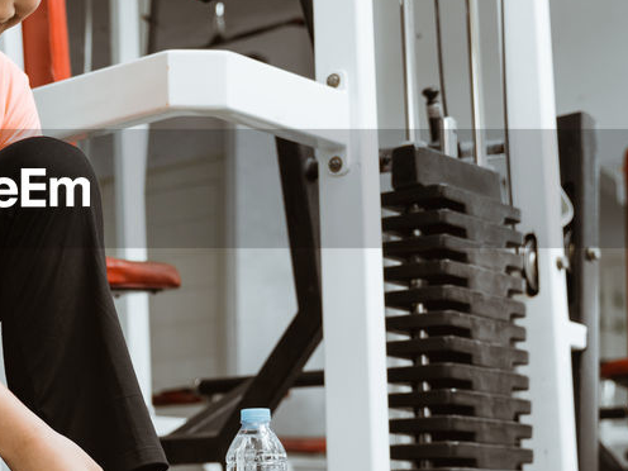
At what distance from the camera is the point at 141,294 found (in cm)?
285

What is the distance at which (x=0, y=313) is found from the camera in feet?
4.13

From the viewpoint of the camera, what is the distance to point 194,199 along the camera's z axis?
3725mm

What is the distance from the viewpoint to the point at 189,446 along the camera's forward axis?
212 centimetres

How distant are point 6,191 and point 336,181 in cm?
52

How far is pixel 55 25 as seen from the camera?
8.24 ft

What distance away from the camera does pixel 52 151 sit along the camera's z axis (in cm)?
121

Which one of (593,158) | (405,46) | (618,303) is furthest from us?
(618,303)

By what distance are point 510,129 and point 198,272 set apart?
1490 mm

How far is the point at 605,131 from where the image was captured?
9.74 ft

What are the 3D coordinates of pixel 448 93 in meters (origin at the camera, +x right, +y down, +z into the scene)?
(0.22, -0.23, 2.20)

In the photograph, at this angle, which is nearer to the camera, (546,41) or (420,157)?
(420,157)

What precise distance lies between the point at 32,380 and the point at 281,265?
99.7 inches

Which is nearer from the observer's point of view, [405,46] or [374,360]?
[374,360]

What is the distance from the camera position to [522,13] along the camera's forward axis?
2157 millimetres

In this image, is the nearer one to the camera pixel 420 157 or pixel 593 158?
pixel 420 157

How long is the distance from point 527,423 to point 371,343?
516mm

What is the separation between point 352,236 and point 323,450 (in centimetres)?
228

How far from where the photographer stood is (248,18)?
122 inches

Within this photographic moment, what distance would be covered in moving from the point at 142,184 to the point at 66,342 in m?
2.32

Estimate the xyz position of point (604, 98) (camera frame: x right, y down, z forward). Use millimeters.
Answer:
(614, -295, 2898)

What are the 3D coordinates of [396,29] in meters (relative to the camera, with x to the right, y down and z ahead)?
(0.12, -0.31, 1.99)

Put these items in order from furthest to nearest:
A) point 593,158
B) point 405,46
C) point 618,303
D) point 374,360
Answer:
point 618,303 → point 593,158 → point 405,46 → point 374,360
